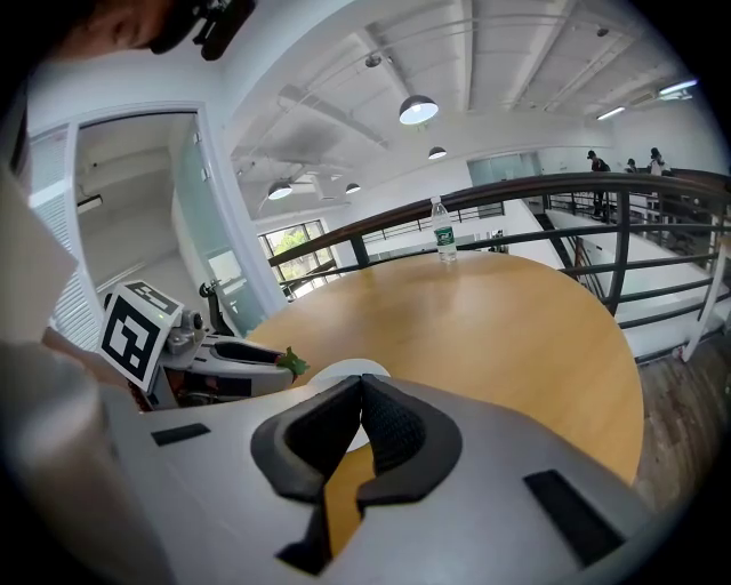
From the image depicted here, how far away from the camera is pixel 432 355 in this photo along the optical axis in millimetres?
253

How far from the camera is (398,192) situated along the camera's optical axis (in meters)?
5.811

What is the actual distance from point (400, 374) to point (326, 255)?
20.458ft

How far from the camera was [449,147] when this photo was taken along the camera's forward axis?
4375 mm

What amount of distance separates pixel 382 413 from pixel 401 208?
801 mm

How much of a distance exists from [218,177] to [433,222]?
1394 millimetres

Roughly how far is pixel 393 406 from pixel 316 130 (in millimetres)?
4896

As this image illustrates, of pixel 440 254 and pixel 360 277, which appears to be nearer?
pixel 440 254

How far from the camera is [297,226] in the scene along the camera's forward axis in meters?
5.537

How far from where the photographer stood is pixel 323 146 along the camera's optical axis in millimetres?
3822

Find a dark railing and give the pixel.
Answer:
(549, 189)

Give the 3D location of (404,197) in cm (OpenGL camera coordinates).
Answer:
(148.6, 331.5, -580.8)

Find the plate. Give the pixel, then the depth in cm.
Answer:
(344, 369), 28.0 cm

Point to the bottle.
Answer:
(444,245)

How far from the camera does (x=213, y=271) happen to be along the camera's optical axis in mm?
1370

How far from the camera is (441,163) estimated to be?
4786 mm

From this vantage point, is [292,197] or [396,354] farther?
[292,197]

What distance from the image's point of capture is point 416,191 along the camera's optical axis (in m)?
5.573

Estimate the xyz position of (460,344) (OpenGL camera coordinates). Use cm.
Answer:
(15.6, -9.3, -25.0)

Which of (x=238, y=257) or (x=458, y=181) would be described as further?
(x=458, y=181)
